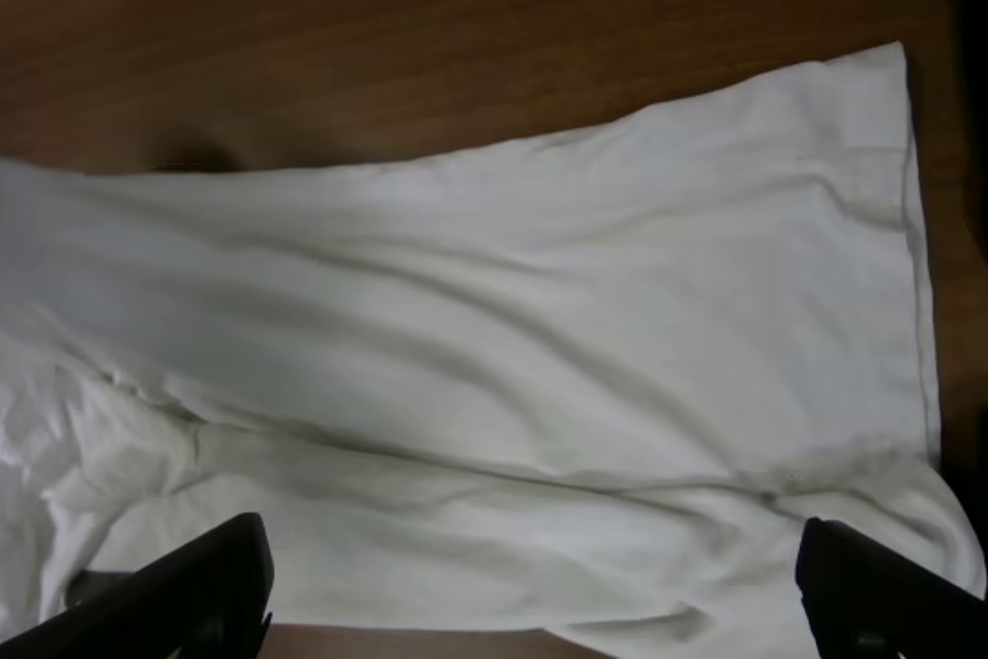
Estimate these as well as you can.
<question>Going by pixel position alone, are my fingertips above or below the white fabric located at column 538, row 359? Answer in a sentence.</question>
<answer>The fingertips appear below the white fabric located at column 538, row 359 in the picture.</answer>
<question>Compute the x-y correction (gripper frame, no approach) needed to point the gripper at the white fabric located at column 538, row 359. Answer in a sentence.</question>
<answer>To line the gripper up with the white fabric located at column 538, row 359 in its own frame, it should move 0.6 cm left and 8.5 cm down.</answer>
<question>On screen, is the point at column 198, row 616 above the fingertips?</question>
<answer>No.</answer>
